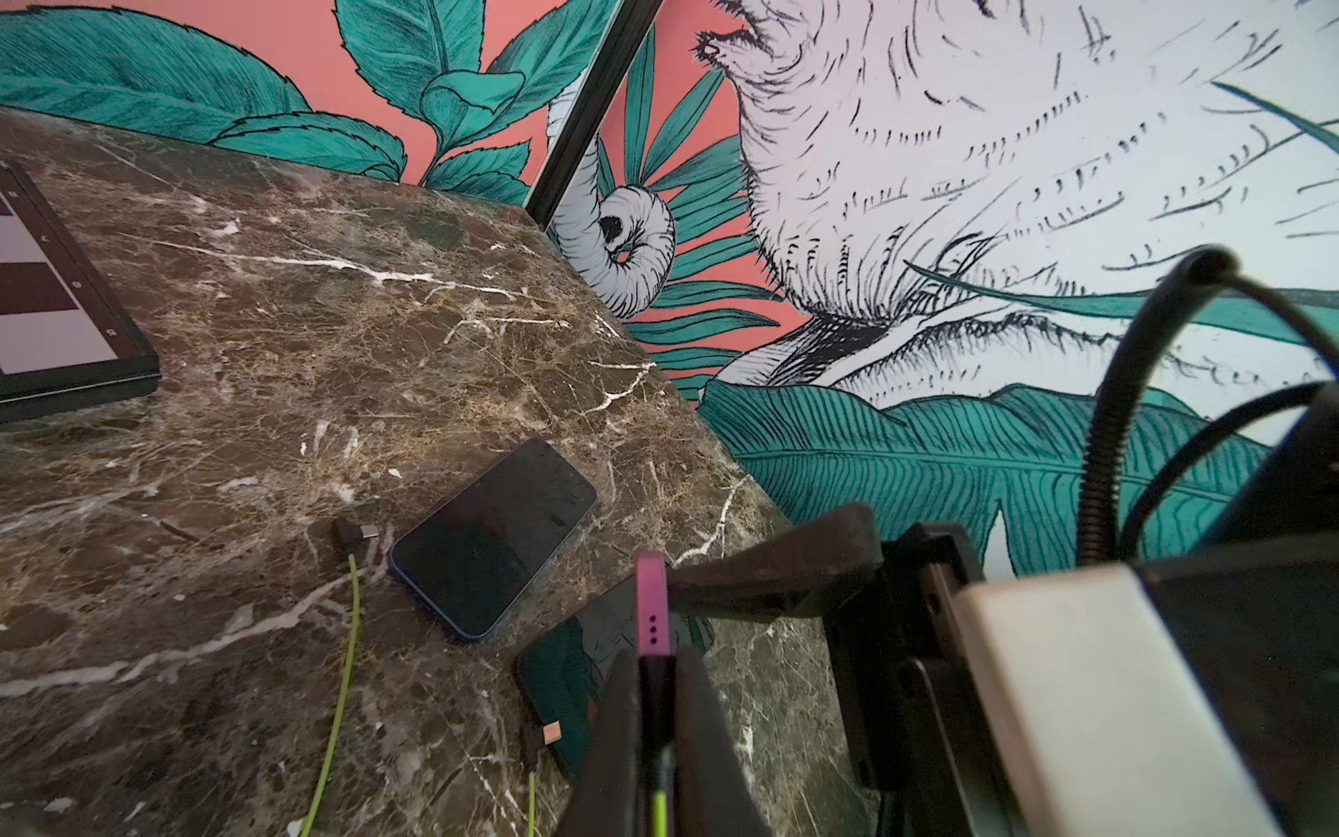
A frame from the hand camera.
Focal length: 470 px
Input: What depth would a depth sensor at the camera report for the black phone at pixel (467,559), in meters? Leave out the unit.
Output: 0.281
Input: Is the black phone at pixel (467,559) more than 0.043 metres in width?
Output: yes
